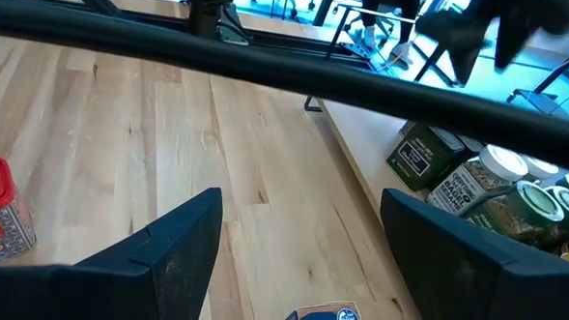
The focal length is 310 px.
(1) Does the white-lidded jar at pixel (482, 179) lie left or right of the jaws?
Solution: right
(2) How far ahead, along the approach direction, is the white-lidded jar at pixel (482, 179) from the gripper fingers? Measure in centimeters.
Solution: 20.3 cm
(3) For the white lid at pixel (501, 160), what's the left/right correction for the gripper? Measure in centimeters.
Solution: right 22.5 cm
